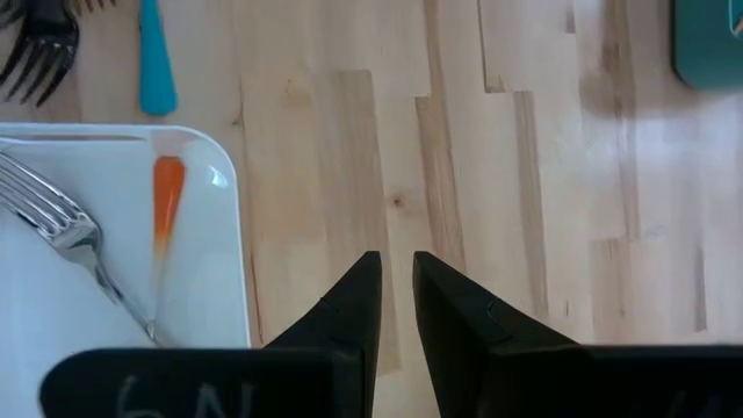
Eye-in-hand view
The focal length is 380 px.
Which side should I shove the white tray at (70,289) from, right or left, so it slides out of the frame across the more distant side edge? Left
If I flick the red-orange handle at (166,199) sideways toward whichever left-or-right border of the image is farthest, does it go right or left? Right
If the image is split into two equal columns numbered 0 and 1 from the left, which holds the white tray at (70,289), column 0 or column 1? Column 0
